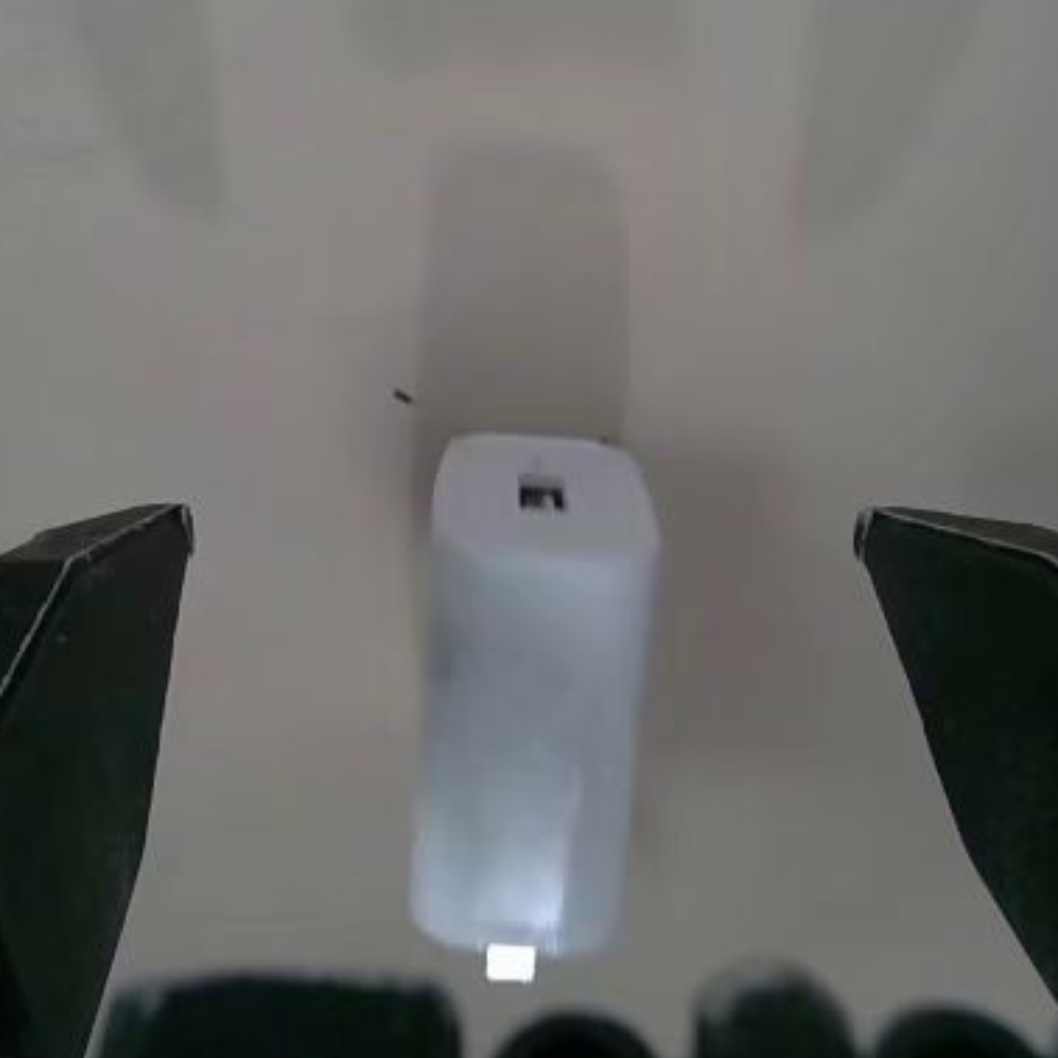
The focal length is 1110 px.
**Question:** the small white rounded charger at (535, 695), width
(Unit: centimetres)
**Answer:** 2.3 cm.

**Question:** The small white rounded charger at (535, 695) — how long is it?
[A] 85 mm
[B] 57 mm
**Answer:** [B] 57 mm

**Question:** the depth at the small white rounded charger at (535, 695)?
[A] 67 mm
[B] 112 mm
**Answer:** [B] 112 mm

